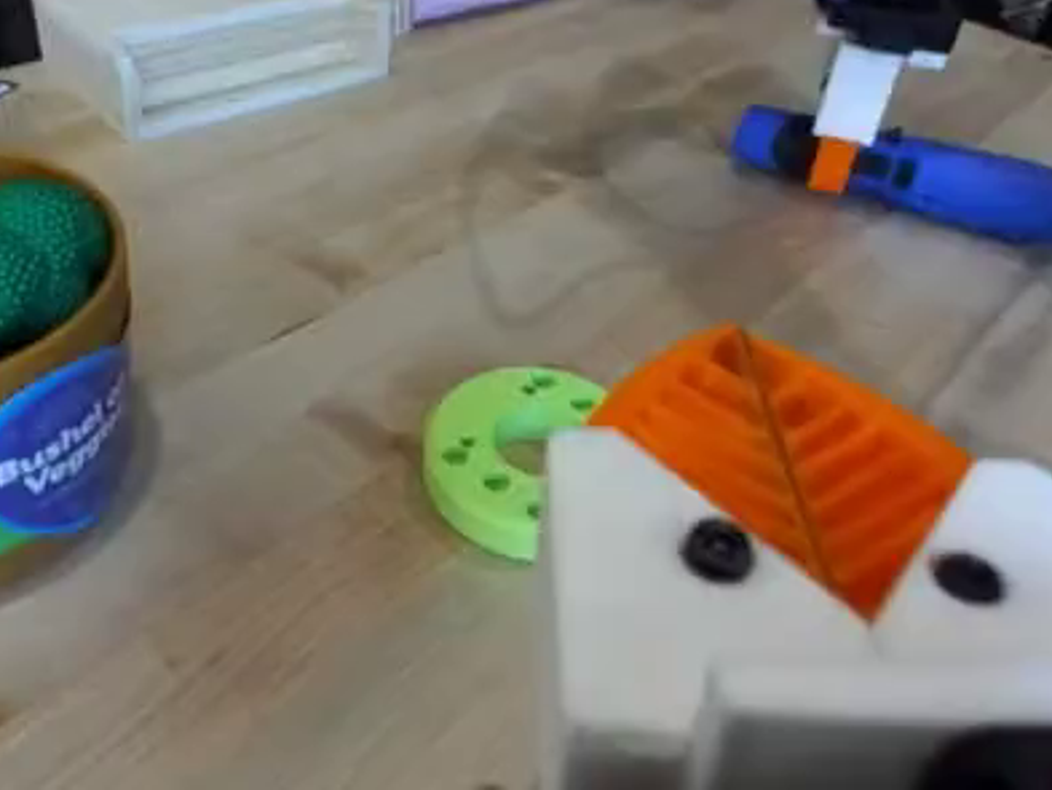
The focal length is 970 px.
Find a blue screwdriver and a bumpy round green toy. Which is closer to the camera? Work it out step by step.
Blue screwdriver: at (997, 196), depth ≈ 55.6 cm
Bumpy round green toy: at (4, 263), depth ≈ 29.1 cm
Depths: 29.1 < 55.6
Closer to the camera: bumpy round green toy
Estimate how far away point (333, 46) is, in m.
0.63
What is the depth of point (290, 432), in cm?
38.8
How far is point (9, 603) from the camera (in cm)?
31.5
